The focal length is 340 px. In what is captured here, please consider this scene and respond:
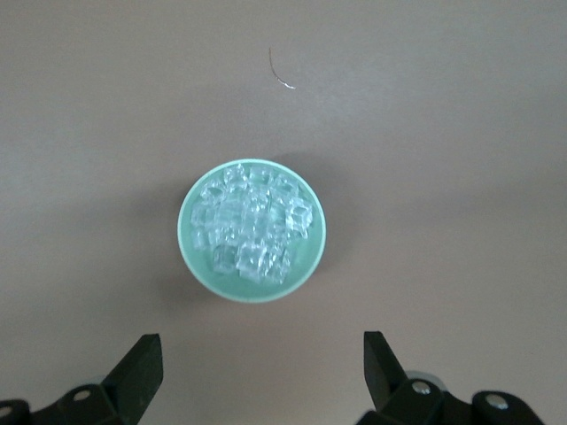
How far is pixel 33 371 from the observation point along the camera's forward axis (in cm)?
39.1

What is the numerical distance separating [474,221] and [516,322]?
0.138 metres

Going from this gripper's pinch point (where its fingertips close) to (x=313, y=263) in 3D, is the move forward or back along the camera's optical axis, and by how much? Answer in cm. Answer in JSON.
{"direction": "forward", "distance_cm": 15.7}

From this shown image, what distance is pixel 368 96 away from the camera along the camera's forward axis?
1.118 ft

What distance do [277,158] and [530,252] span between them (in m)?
0.301

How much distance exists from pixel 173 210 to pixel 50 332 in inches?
7.98

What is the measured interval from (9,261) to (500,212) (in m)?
0.532

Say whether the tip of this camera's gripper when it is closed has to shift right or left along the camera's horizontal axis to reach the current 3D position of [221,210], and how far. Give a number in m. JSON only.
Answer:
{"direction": "left", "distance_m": 0.050}

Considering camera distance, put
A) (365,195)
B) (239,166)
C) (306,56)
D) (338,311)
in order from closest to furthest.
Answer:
(239,166)
(306,56)
(365,195)
(338,311)

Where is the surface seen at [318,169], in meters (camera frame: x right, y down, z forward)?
(0.034, -0.046, 0.354)

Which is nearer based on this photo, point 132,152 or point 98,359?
point 132,152

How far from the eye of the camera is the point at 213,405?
408mm

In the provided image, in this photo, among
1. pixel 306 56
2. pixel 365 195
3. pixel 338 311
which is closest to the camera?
pixel 306 56

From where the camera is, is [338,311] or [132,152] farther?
[338,311]

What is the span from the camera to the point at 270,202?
0.328 m

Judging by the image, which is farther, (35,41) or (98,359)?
(98,359)

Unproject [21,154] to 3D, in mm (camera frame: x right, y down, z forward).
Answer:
(-266, -60, 342)

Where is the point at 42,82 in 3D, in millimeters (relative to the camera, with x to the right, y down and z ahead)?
(-236, -127, 329)

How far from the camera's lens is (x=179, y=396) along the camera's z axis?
0.404 m

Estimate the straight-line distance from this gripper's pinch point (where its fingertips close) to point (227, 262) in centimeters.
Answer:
17.4

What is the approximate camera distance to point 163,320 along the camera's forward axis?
38.3 cm

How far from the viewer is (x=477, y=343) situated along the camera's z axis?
40.2 centimetres

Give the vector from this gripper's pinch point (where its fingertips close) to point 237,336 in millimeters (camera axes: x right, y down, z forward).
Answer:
(-44, 81, 226)

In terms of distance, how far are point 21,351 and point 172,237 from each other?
0.728 feet

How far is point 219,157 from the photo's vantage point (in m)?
0.349

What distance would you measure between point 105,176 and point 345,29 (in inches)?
11.01

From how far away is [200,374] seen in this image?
39.9cm
